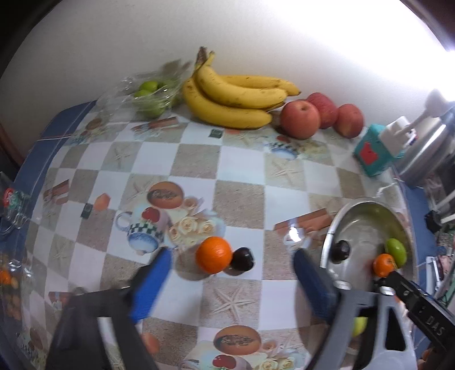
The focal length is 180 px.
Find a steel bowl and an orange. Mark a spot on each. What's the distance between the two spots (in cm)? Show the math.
Steel bowl: pixel (365, 222), depth: about 22.2 cm
Orange: pixel (213, 253), depth: about 16.2 cm
Offset across the image: about 23.8 cm
Depth offset = 22.2 - 16.2 = 6.0 cm
Straight-line distance = sqrt(offset across the image^2 + depth offset^2) = sqrt(23.8^2 + 6.0^2) = 24.5 cm
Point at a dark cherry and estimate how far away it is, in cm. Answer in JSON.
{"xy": [242, 261], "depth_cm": 17.8}
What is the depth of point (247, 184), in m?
0.24
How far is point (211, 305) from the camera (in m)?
0.17
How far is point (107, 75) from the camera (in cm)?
29.4
